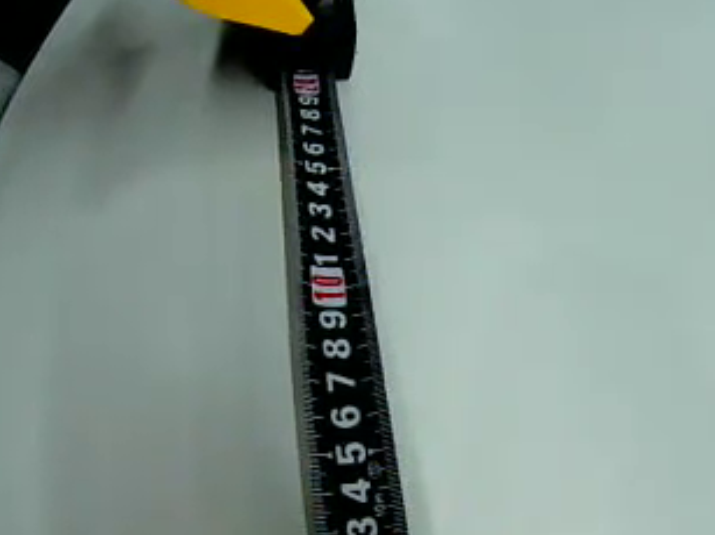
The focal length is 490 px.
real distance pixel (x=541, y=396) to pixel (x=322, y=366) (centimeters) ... 6
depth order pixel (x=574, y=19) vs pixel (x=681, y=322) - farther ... pixel (x=574, y=19)
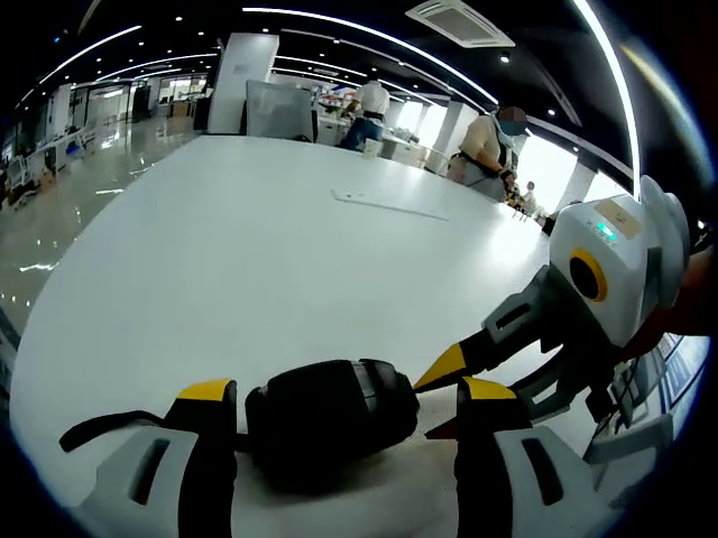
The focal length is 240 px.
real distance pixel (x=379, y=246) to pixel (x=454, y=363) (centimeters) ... 24
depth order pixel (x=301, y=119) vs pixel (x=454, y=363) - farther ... pixel (x=301, y=119)
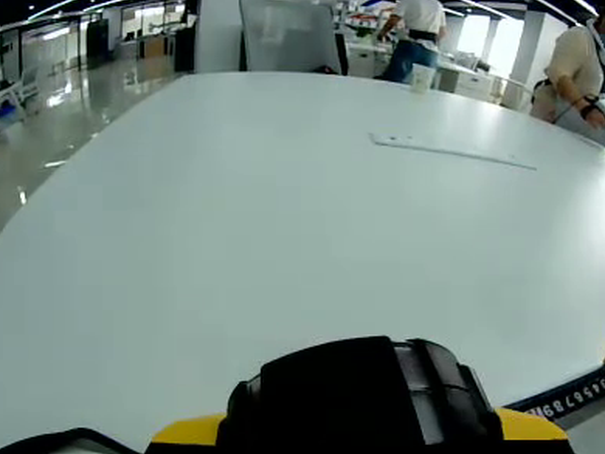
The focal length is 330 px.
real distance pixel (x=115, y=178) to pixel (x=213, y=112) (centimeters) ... 26
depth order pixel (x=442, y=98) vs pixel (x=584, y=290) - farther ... pixel (x=442, y=98)
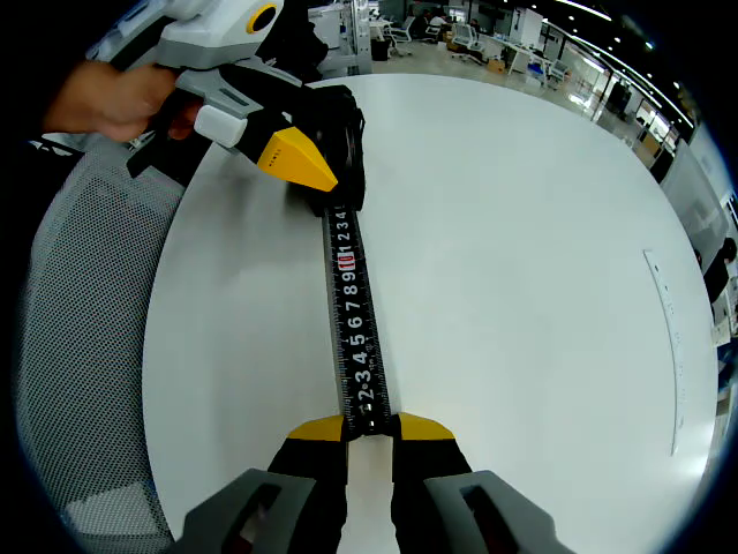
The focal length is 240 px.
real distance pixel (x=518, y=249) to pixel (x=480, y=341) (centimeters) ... 8
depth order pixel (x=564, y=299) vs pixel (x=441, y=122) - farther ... pixel (x=441, y=122)
